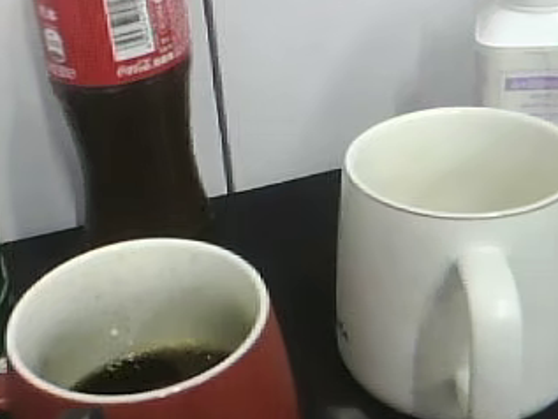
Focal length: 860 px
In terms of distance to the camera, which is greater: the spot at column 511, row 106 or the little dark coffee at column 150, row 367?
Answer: spot at column 511, row 106
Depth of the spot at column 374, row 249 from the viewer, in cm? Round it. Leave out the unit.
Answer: 30
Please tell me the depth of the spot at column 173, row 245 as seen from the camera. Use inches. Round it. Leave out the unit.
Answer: 11
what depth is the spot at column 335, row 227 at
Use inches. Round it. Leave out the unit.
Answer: 17
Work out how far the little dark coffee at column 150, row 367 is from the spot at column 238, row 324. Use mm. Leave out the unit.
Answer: 38
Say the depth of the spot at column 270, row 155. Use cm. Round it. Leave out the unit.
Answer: 48
